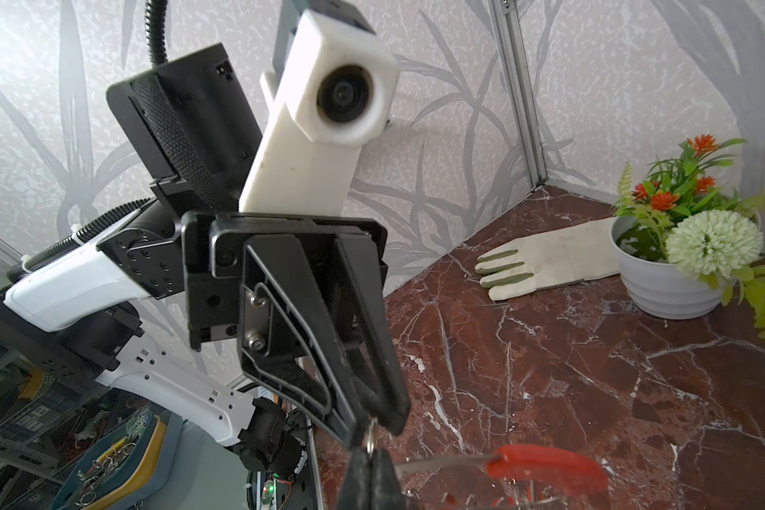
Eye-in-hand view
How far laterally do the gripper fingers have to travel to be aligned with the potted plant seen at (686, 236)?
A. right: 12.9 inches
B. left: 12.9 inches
A. right: 12.9 inches
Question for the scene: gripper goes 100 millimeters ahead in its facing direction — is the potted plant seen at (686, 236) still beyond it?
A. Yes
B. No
A. Yes
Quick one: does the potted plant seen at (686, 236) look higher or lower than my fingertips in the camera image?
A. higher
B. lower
A. higher
